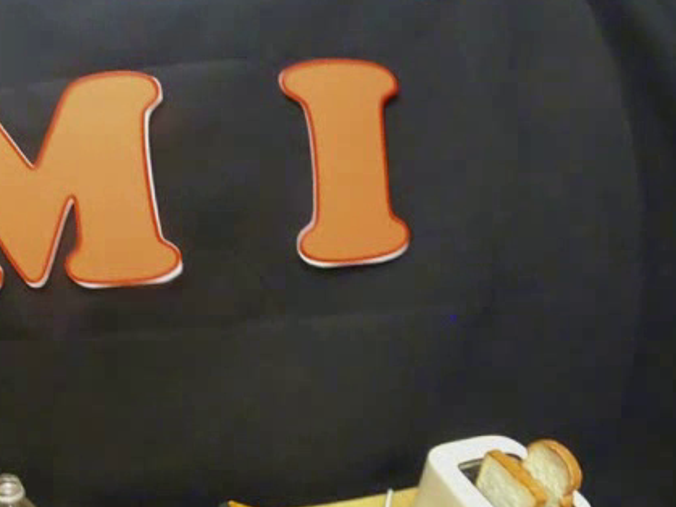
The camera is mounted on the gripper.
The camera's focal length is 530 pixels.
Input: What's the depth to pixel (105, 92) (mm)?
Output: 598 mm
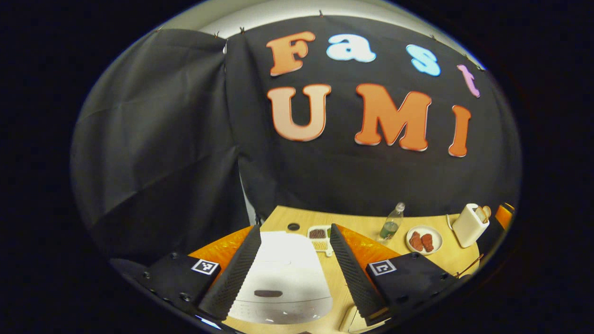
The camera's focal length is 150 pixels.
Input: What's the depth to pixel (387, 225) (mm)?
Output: 433 mm
